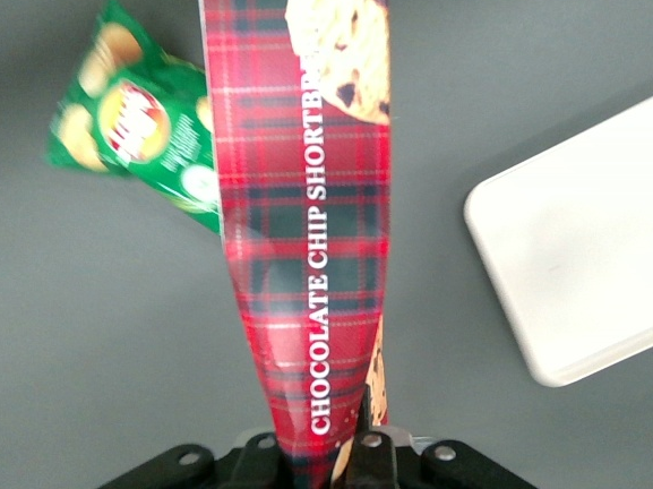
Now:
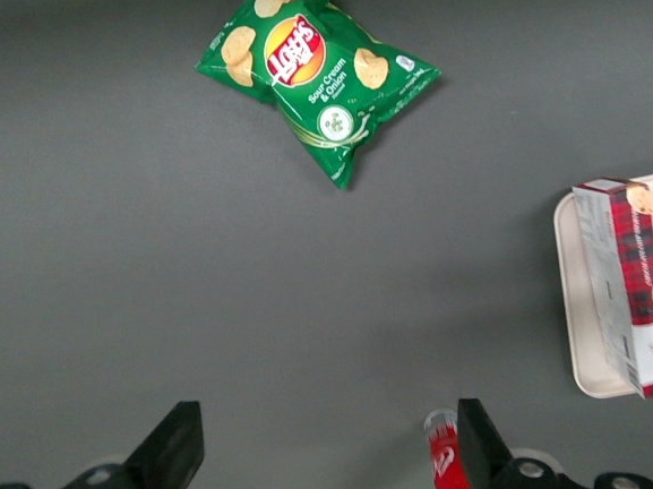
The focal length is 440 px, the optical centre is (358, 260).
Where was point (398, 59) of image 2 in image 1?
hidden
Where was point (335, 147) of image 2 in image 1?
[210, 208]
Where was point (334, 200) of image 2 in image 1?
hidden
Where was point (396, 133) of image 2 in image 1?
hidden
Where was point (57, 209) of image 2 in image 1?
out of view
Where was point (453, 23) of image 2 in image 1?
hidden
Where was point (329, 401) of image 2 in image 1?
hidden
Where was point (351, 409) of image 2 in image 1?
hidden
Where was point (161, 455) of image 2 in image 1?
on the gripper
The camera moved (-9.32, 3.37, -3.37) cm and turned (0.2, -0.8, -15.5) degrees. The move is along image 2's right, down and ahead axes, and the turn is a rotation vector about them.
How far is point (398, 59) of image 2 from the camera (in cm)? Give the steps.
Match in image 1: hidden, so can't triangulate
Depth ~ 45.5 cm
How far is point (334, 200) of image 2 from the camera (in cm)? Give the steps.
Match in image 1: hidden, so can't triangulate
Depth ~ 53.4 cm
